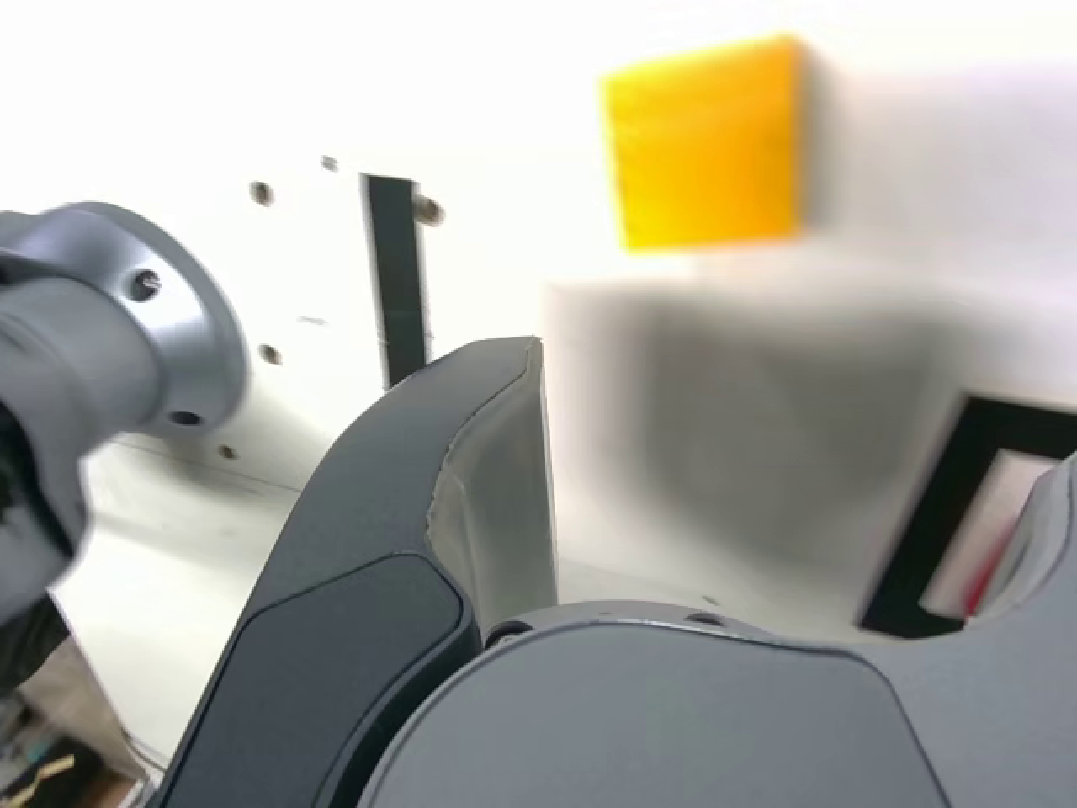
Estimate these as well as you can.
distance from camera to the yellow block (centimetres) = 14.3
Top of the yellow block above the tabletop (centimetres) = 3.7
